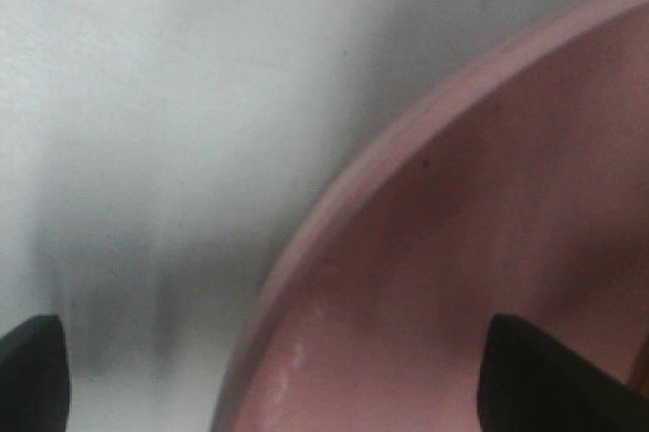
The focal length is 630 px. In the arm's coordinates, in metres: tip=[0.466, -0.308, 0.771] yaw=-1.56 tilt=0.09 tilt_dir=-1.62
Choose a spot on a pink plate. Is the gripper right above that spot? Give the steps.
Pink plate: pixel (398, 337)
Going straight down, the gripper lands at: (270, 350)
Error right in the picture ≈ 0.025 m
Error up in the picture ≈ 0.001 m
Picture right, in the arm's axes = (cos(yaw), sin(yaw)) = (cos(-1.56), sin(-1.56)) = (0.011, -1.000)
Picture up, in the arm's axes = (-sin(yaw), cos(yaw)) = (1.000, 0.011)
Move = error right × picture right + error up × picture up = 0.025 × (0.011, -1.000) + 0.001 × (1.000, 0.011) = (0.001, -0.025) m
New position = tip + move = (0.466, -0.308) + (0.001, -0.025) = (0.467, -0.333) m
Length of the move = √(0.001² + (-0.025)²) = 0.025 m
Lined up (within 0.02 m)? 0.025 ≥ 0.02, so no
